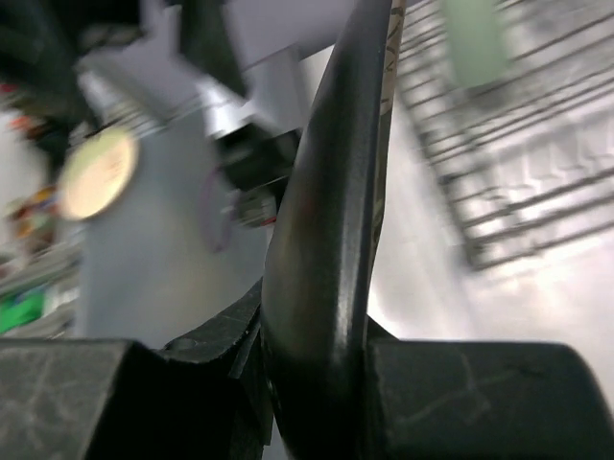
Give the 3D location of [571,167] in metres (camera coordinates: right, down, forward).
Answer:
(0.291, -0.069, 0.422)

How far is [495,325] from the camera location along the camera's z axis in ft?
1.311

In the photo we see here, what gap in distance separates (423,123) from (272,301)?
0.491 meters

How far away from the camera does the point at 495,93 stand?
47.5 cm

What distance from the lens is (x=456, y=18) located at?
1.365 feet

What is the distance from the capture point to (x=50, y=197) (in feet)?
6.770

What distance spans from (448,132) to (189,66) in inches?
13.90

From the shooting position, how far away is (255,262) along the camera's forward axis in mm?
553

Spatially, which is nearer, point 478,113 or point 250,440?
point 250,440

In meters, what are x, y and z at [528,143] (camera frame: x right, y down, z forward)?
(0.257, -0.102, 0.449)

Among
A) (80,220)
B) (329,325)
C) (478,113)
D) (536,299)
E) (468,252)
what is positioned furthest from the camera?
(80,220)

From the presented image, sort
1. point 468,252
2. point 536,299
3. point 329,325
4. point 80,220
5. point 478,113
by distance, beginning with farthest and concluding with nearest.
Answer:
point 80,220
point 478,113
point 468,252
point 536,299
point 329,325

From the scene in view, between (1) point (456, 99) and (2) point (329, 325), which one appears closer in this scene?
(2) point (329, 325)

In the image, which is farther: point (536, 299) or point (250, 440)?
point (536, 299)

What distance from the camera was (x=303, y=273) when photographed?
75 mm

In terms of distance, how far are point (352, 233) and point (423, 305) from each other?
393 millimetres

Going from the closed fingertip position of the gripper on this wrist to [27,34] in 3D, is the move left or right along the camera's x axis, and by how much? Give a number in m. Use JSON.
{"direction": "left", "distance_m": 0.125}

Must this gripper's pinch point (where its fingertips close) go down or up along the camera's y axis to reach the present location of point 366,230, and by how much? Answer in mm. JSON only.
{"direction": "up", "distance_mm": 18}

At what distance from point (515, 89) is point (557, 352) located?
0.527m

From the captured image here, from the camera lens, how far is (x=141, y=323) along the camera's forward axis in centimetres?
60.3

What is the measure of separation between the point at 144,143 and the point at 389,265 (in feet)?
1.917

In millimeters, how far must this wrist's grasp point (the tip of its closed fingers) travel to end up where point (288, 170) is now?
327

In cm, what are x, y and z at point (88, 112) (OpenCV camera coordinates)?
(-10.7, -5.5, 17.7)

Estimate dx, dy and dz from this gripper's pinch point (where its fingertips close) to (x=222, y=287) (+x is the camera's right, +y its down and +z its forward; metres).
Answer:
(-0.132, 0.070, 0.413)

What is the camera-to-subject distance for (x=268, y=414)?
0.093 metres

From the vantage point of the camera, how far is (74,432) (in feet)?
0.094

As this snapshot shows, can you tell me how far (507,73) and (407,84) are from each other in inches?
5.09
